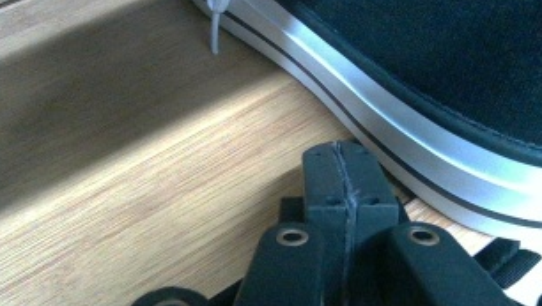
depth check: the black sneaker at <491, 68> vs point <174, 114>, which is farther
a. point <174, 114>
b. the black sneaker at <491, 68>
a

What's the camera's distance to point <337, 175>?
a. 41 mm
b. 86 mm
b

Report the depth value at point <215, 220>.
a. 116 mm
b. 218 mm
a

Depth check: which is nearer the camera, the wooden shelf at <101, 165> or point <193, 273>?
a. the wooden shelf at <101, 165>
b. point <193, 273>
b

For this image, determine the depth of point <424, 101>.
a. 102 mm
b. 67 mm
a

What's the depth of point <266, 193> in this frame?
a. 64 mm
b. 119 mm
b

